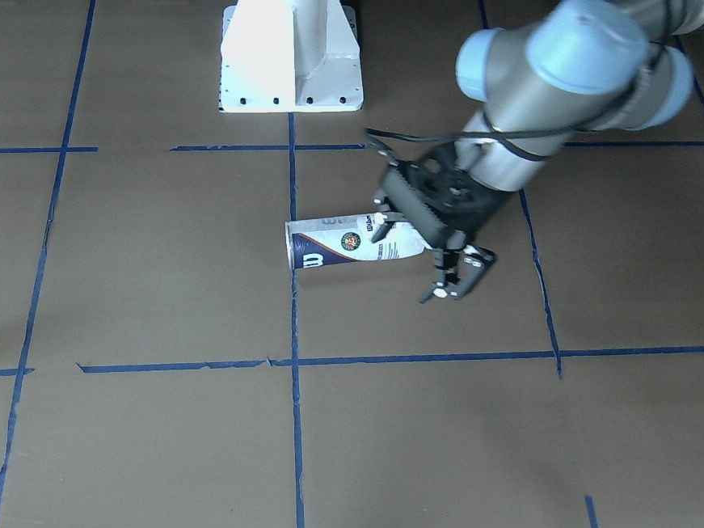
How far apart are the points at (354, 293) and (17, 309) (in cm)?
51.5
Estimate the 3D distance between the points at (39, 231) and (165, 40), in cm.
45.4
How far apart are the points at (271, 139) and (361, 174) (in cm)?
17.7
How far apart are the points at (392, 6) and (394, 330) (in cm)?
70.7
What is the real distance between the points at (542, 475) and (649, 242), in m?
0.46
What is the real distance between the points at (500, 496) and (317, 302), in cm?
38.4
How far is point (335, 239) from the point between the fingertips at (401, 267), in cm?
20.7
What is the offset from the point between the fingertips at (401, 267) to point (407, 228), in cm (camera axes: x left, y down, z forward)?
-3.4, -6.9, 19.9
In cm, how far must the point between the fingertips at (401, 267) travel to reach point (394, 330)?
22.1
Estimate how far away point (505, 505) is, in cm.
76.2
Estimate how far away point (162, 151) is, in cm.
97.5
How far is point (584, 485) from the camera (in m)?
0.78
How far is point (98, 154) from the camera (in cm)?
96.7
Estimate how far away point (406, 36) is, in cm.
112.1
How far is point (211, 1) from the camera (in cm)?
112.9
